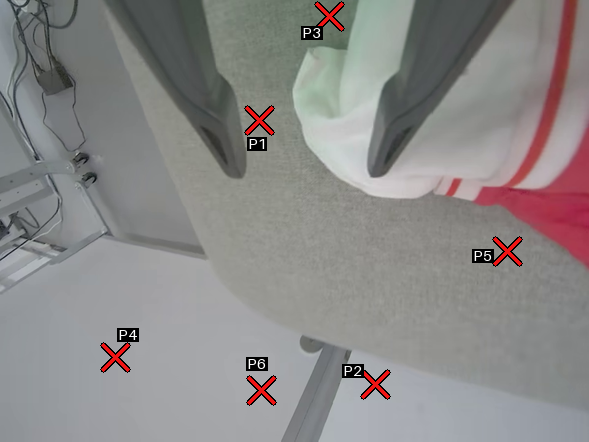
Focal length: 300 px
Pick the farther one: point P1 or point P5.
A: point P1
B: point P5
A
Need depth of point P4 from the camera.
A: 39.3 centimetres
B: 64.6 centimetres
B
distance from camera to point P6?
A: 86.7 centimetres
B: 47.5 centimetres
B
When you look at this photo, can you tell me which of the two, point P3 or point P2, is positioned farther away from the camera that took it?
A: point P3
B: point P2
B
